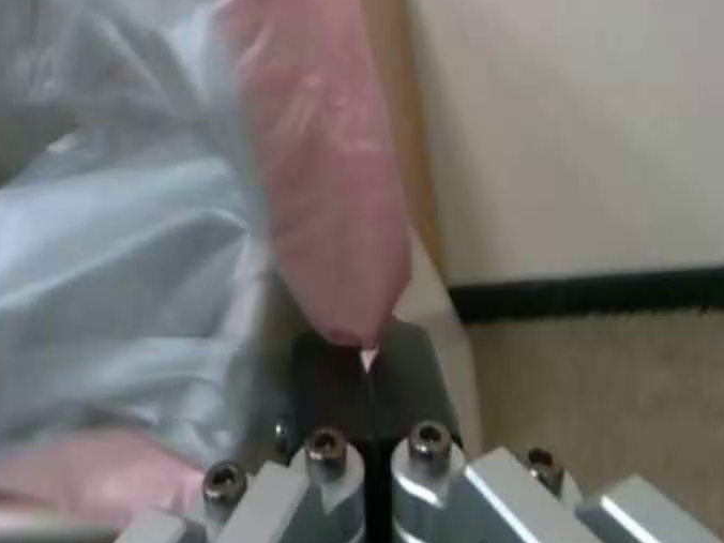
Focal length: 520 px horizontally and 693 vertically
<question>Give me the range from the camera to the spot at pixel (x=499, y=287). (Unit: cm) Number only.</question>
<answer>78.0</answer>
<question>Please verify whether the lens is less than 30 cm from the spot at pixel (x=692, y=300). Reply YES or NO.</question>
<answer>NO</answer>
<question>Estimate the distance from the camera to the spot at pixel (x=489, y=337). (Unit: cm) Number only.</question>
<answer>79.3</answer>
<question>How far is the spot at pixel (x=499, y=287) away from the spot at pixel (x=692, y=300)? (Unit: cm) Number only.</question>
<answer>24.0</answer>
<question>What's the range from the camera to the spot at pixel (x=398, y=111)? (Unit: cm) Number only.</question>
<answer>58.5</answer>
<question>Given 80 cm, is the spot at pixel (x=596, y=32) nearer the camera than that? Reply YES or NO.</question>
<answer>YES</answer>
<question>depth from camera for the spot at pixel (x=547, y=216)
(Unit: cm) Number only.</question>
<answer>71.5</answer>
